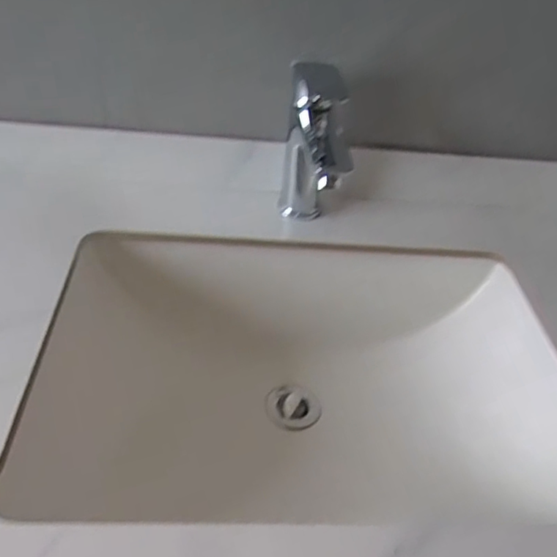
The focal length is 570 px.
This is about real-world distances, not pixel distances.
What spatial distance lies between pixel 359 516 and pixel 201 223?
0.348 m

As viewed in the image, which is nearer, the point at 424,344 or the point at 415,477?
the point at 415,477

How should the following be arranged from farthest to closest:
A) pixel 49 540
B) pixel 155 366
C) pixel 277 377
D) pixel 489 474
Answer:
pixel 277 377 > pixel 155 366 > pixel 489 474 > pixel 49 540

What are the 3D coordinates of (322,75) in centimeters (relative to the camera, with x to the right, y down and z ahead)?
(4.3, -19.6, 55.4)

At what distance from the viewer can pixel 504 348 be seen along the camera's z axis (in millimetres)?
556

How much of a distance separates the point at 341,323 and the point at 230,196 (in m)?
0.192

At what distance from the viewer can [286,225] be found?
0.641 metres

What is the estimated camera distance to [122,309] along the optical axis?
55.5cm

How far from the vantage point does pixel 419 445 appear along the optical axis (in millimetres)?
553

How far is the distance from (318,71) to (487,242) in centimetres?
26.0

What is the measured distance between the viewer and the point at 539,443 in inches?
19.11

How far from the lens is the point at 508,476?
19.27 inches

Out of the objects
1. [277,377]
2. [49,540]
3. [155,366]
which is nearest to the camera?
[49,540]

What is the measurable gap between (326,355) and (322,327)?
0.032m

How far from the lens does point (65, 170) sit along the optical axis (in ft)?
2.034

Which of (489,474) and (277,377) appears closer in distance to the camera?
(489,474)

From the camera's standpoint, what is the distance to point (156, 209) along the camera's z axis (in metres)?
0.646

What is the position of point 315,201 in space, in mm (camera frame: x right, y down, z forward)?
(40, -85, 628)

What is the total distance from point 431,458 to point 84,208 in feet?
1.451

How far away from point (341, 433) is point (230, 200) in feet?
0.918

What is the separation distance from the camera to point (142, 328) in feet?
1.864

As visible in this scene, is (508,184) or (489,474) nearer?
(489,474)

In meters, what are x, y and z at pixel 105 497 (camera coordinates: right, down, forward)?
(-0.154, 0.195, 0.512)
